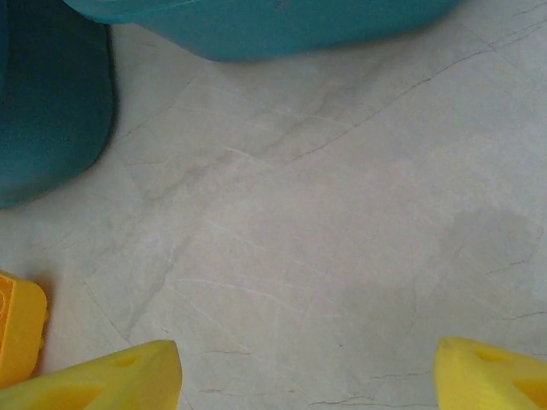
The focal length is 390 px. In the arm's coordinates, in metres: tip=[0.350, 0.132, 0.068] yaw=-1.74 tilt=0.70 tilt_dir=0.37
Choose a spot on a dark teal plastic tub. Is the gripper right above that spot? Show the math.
Dark teal plastic tub: at (226, 18)
Where the gripper would land: (364, 324)
Gap right in the picture ≈ -0.026 m
Gap up in the picture ≈ 0.097 m
Picture right, in the arm's axes = (cos(yaw), sin(yaw)) = (cos(-1.74), sin(-1.74)) = (-0.168, -0.986)
Picture up, in the arm's axes = (-sin(yaw), cos(yaw)) = (0.986, -0.168)
Move = gap right × picture right + gap up × picture up = -0.026 × (-0.168, -0.986) + 0.097 × (0.986, -0.168) = (0.100, 0.009) m
Target = tip + move = (0.350, 0.132) + (0.100, 0.009) = (0.450, 0.141) m
Distance to move = √(0.100² + 0.009²) = 0.100 m
Lined up (within 0.02 m)? 0.100 ≥ 0.02, so no
